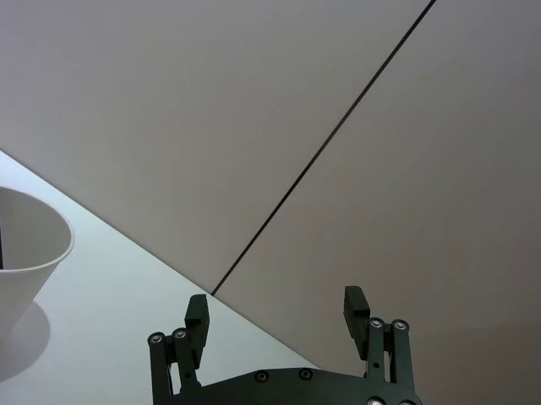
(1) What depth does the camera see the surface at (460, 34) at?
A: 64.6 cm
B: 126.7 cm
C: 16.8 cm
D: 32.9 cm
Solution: D
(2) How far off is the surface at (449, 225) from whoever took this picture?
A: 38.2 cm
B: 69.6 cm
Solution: A
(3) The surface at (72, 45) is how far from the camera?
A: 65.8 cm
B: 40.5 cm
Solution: B
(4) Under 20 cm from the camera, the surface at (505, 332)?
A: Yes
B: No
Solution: B
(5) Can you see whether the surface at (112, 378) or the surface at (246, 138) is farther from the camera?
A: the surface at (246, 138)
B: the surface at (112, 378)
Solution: A
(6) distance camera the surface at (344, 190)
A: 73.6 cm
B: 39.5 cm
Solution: B
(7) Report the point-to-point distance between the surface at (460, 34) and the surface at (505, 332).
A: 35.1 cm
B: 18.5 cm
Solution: A
